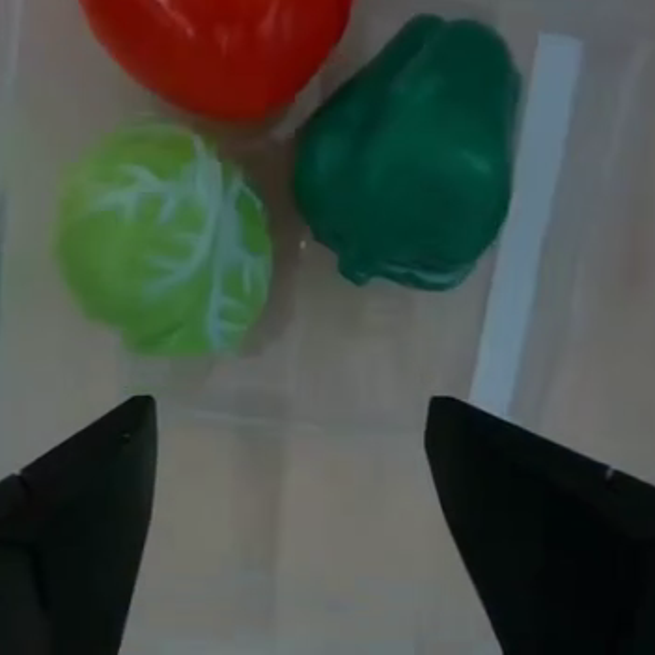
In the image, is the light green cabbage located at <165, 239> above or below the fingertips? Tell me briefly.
In the image, the light green cabbage located at <165, 239> is above the fingertips.
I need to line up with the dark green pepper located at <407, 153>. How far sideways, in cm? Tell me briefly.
From here, 2.0 cm to the right.
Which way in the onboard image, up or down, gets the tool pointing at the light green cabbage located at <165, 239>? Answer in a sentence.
The gripper should go up.
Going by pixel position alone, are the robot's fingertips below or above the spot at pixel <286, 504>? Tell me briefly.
In the camera image, the robot's fingertips are above the spot at pixel <286, 504>.
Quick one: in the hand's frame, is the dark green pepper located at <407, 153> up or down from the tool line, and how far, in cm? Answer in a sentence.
Go 4.7 cm up.
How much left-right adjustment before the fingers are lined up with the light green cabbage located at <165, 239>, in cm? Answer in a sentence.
It's 2.3 cm to the left.
